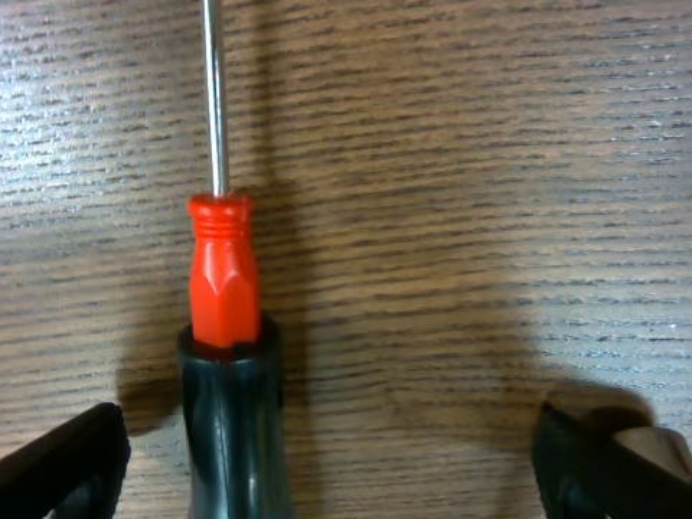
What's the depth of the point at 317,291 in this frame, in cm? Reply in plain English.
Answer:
The point at 317,291 appears at a camera distance of 8.7 centimetres.
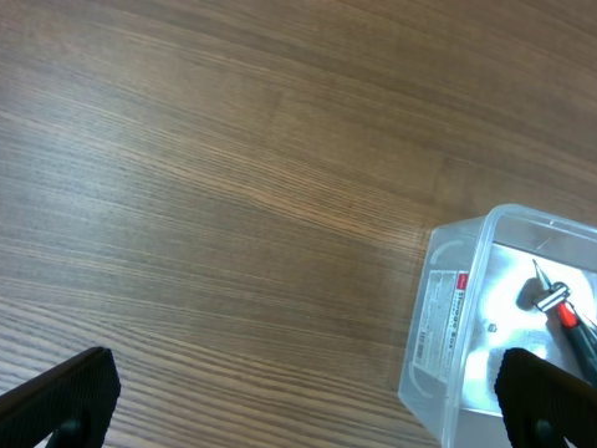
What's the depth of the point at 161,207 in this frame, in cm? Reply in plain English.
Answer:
The point at 161,207 appears at a camera distance of 32.3 centimetres.
